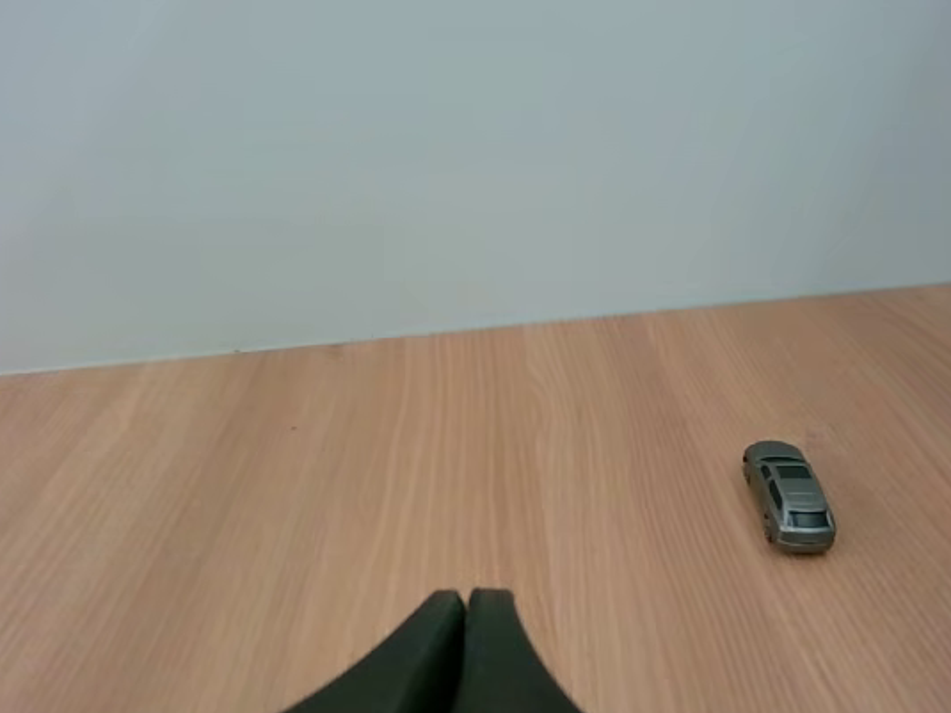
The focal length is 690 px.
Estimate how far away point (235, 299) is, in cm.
45.8
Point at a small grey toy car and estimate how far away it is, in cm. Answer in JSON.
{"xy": [790, 500], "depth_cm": 29.1}
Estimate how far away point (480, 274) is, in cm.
46.4
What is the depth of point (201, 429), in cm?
40.2
